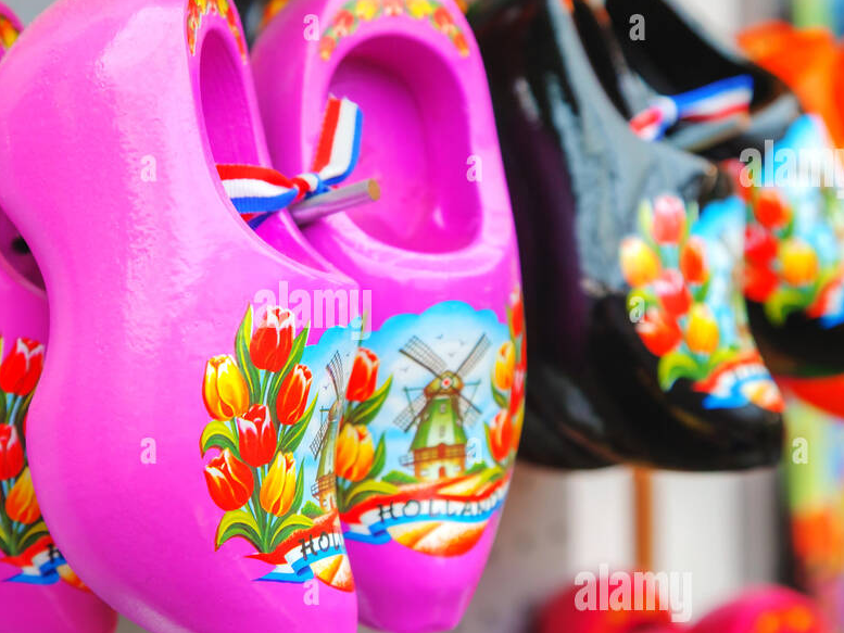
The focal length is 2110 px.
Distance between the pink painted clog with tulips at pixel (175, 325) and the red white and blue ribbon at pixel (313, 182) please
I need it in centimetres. About 5.4 centimeters.
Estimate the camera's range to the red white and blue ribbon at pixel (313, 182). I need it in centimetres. About 42.3 centimeters.
